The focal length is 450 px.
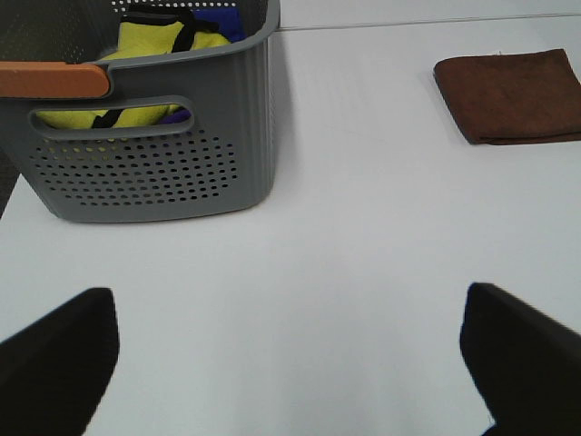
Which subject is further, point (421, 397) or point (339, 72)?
point (339, 72)

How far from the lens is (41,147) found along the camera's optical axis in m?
0.35

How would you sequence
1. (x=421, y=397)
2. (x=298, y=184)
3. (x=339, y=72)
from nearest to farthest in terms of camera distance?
1. (x=421, y=397)
2. (x=298, y=184)
3. (x=339, y=72)

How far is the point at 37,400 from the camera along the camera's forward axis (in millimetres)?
86

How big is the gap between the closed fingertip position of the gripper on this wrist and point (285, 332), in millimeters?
254

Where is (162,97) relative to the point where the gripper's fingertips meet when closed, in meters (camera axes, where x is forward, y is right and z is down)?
(0.195, -0.089, -0.102)

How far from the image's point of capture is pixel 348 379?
0.34 metres

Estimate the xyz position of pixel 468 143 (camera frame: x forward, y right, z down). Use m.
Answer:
(0.496, 0.198, -0.061)

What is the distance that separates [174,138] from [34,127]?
9.8cm

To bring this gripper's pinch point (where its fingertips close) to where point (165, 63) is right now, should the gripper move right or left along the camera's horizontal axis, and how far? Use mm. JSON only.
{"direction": "left", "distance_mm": 80}

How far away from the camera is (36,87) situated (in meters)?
0.29

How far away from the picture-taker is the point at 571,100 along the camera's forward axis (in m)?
0.51

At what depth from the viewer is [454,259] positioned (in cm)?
40.2

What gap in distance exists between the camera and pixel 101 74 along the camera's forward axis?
0.29 meters

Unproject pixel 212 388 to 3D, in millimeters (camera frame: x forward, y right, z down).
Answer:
(336, -57, 142)

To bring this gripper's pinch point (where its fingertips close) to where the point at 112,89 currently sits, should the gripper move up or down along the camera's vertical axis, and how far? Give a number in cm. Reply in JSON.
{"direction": "up", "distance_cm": 10.4}

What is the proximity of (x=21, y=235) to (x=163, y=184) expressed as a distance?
0.518ft

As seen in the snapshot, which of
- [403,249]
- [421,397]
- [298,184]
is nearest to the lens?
[421,397]

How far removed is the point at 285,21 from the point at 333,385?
0.52 m

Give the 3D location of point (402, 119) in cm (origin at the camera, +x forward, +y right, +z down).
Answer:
(52.3, 13.2, -9.2)

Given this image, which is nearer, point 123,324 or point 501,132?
point 123,324

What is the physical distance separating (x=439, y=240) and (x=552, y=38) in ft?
1.29

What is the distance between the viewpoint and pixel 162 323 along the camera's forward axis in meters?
0.37

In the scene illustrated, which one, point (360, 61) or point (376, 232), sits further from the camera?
point (360, 61)

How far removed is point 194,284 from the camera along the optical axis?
39.2 cm

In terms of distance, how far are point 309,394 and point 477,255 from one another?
0.636ft

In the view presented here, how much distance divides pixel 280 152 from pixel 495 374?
0.41m
